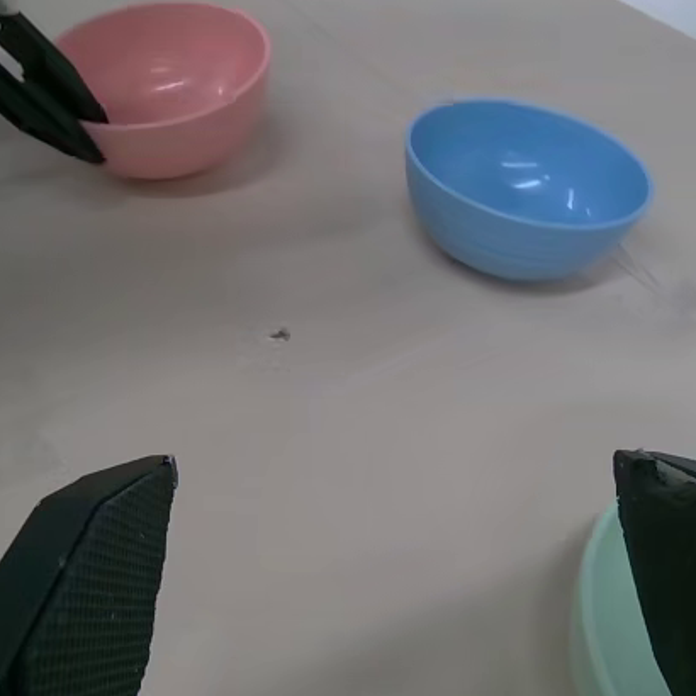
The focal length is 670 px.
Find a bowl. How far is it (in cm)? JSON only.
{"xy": [523, 190], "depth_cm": 39.5}
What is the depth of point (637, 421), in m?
0.30
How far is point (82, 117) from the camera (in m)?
0.35
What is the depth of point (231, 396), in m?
0.28
